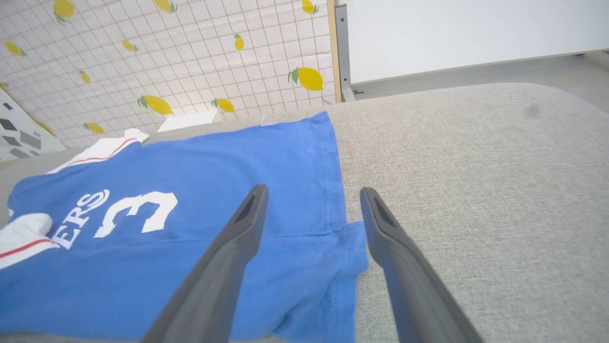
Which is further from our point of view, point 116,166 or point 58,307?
point 116,166

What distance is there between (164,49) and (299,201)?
0.763 meters

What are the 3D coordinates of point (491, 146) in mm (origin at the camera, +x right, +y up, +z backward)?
(195, 26, -237)

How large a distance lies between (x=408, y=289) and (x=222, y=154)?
255 millimetres

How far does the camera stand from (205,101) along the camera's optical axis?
0.829m

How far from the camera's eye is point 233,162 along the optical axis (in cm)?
26.7

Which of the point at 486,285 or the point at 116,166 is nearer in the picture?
the point at 486,285

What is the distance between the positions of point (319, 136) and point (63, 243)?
0.288 m

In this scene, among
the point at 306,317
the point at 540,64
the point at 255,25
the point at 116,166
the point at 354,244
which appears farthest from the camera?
the point at 540,64

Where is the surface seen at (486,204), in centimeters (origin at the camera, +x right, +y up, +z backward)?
(15.3, -2.7, -19.1)

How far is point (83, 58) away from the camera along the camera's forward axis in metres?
0.725

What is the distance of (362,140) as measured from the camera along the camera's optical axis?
0.894 feet

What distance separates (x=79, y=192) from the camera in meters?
0.277

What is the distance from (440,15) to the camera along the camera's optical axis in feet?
2.522

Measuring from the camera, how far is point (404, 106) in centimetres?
31.4

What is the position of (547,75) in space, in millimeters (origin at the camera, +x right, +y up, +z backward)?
(956, 378, -861)

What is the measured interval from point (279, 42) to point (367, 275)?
69.9 centimetres

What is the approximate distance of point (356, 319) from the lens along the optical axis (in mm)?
146

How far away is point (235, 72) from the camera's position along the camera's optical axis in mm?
751

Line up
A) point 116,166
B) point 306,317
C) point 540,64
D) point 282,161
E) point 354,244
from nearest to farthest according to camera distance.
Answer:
1. point 306,317
2. point 354,244
3. point 282,161
4. point 116,166
5. point 540,64

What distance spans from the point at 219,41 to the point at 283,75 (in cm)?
21.2

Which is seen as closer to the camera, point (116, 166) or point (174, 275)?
point (174, 275)

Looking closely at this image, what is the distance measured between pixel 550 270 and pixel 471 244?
0.166 feet
